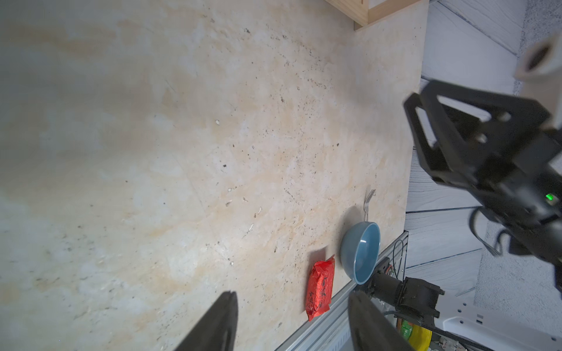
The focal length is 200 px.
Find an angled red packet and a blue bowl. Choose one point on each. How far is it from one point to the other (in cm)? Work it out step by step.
Angled red packet: at (320, 278), depth ≈ 30.9 cm
Blue bowl: at (356, 237), depth ≈ 36.6 cm
Difference across the image ≈ 8.9 cm
Depth difference = 36.6 − 30.9 = 5.7 cm
Total distance = √(difference across the image² + depth difference²) = √(8.9² + 5.7²) = 10.6 cm
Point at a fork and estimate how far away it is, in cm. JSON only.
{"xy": [367, 199], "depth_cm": 44.2}
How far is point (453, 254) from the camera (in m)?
0.652
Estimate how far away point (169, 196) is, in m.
0.169
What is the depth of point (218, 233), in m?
0.206
